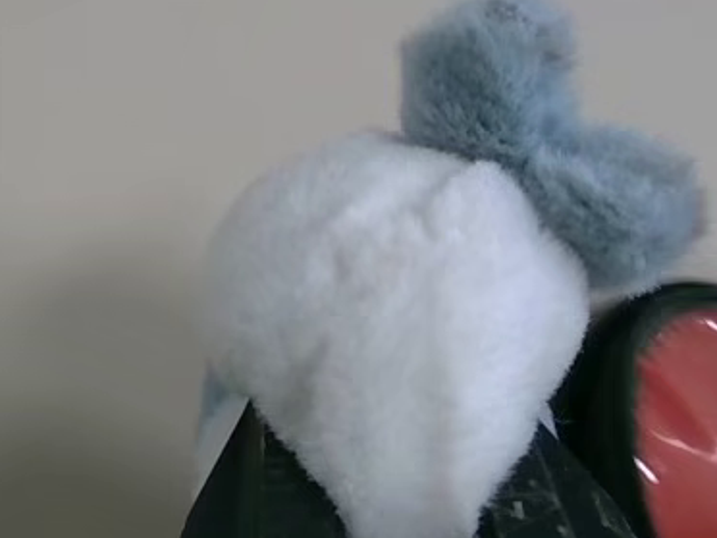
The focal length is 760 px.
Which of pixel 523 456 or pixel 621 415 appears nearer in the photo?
pixel 523 456

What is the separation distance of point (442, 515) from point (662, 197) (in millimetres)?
37

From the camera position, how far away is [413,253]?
2.75 inches

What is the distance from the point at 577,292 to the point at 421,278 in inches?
0.69

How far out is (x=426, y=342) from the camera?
66 mm

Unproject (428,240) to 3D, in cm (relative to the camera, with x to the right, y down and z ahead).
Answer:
(0.6, -0.3, 7.1)

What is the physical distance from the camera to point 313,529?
6.1 centimetres

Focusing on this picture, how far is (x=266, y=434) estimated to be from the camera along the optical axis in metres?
0.071

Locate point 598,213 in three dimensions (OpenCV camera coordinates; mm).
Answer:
(23, -5, 75)

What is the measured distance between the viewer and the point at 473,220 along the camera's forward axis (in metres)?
0.072

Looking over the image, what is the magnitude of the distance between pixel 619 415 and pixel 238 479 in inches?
5.01

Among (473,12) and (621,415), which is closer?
(473,12)

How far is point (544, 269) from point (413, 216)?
0.044 feet

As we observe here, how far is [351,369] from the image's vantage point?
0.218ft

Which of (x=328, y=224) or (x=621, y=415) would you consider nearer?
(x=328, y=224)

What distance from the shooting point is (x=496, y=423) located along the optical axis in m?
0.066

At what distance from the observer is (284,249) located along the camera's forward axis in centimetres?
7.4

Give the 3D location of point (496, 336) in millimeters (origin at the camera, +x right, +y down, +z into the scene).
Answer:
(12, 6, 68)

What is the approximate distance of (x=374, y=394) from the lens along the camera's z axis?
6.5 cm

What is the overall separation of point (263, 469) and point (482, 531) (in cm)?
2.0
